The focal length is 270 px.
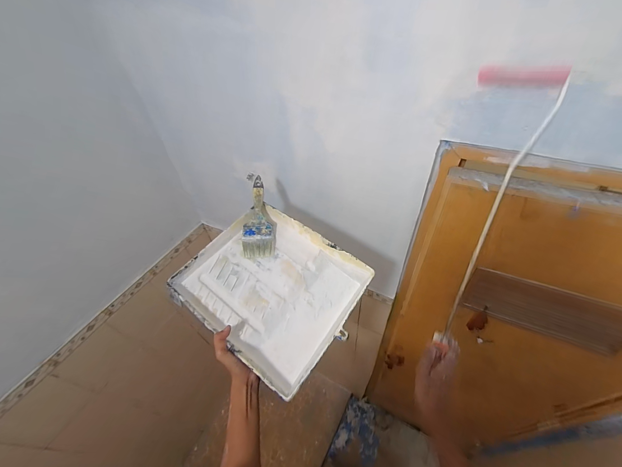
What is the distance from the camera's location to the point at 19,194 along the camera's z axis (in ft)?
1.599

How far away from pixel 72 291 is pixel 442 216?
1071 mm

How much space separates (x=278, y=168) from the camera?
79.6 centimetres

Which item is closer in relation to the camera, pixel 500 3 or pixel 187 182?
pixel 500 3

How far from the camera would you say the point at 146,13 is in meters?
0.763

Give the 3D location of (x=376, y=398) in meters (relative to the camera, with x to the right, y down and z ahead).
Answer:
(0.398, 0.995, 1.602)

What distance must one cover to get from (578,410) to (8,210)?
163.1cm

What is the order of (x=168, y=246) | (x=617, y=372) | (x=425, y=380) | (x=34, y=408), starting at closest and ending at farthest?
(x=425, y=380) < (x=617, y=372) < (x=34, y=408) < (x=168, y=246)

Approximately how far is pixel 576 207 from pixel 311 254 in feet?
1.642

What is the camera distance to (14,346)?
70.8 cm

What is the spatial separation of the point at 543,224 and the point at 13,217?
3.358 feet

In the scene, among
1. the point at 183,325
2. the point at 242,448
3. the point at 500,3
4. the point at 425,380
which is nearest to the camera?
the point at 500,3

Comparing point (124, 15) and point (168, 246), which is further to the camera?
point (168, 246)

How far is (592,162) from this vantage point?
42.0 cm

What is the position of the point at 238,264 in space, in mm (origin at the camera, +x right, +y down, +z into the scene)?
(-167, 73, 615)

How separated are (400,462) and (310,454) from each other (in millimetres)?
642

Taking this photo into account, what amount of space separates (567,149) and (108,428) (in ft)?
5.701

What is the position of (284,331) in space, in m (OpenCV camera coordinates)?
(-0.055, 0.205, 0.556)

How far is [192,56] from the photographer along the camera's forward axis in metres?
0.923

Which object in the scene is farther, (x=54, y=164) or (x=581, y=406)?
(x=581, y=406)

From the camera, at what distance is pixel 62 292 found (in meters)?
0.774

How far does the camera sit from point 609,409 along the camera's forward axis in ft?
2.710

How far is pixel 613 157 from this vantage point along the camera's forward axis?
1.330 ft
